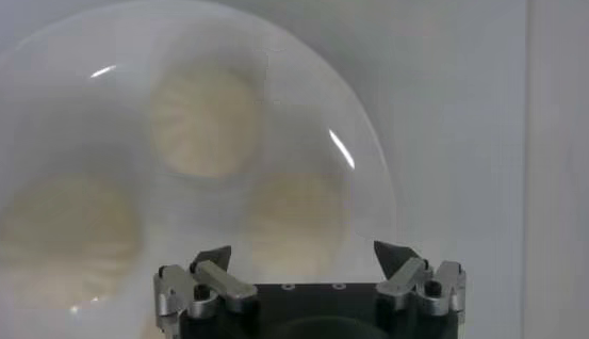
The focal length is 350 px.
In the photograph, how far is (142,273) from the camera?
0.243m

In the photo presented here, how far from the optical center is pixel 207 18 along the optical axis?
24.2cm

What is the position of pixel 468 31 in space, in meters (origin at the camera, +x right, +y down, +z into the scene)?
(0.177, -0.141, 0.359)

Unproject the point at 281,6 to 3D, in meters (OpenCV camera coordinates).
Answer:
(-0.011, -0.134, 0.290)

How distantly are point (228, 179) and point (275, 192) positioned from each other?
0.038 meters

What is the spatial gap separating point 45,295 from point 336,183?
0.714 ft

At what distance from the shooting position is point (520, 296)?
380 mm

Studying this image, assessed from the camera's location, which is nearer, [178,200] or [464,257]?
[178,200]

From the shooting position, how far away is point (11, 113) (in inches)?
8.21

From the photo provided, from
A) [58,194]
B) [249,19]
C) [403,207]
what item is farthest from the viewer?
[403,207]

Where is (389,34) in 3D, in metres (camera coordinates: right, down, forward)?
(0.088, -0.125, 0.326)

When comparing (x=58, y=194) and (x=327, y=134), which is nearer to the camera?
(x=58, y=194)

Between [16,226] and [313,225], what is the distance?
0.667ft

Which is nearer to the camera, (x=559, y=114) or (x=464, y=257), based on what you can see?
(x=464, y=257)

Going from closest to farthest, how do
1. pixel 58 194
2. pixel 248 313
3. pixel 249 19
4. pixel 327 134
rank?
pixel 248 313, pixel 58 194, pixel 249 19, pixel 327 134

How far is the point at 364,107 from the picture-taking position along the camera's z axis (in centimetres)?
31.4

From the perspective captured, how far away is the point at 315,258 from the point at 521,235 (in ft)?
0.814

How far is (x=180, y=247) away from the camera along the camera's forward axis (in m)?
0.253

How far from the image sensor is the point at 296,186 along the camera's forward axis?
0.283 metres

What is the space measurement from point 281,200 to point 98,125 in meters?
0.141

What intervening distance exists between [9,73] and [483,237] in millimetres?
416

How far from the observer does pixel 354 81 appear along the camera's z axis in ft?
1.021

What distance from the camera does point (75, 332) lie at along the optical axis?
227mm
